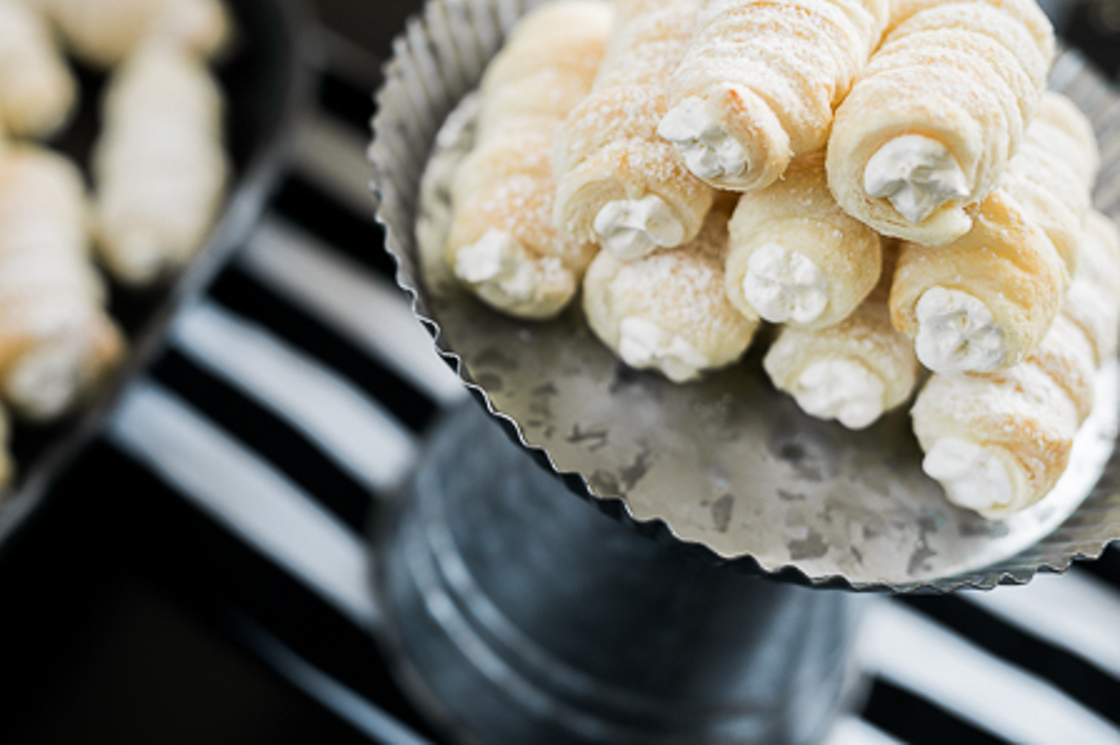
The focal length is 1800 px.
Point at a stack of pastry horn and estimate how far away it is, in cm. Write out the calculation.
Position in the image: (811, 186)
Opposite edges: (501, 56), (1116, 321)
Apparent size = √((1116 - 501)² + (321 - 56)²) = 670 px
Real size ≈ 15.5 cm
Depth = focal length · real size / apparent size = 1800 · 15.5 / 670 = 41.6 cm
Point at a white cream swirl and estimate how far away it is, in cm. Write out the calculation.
Position in the image: (916, 176)
Opposite edges: (866, 166), (968, 188)
Apparent size = √((968 - 866)² + (188 - 166)²) = 104 px
Real size ≈ 2.2 cm
Depth = focal length · real size / apparent size = 1800 · 2.2 / 104 = 38.1 cm
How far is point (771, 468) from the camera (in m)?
0.439
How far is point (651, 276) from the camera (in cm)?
43.0
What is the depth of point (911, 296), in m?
0.408
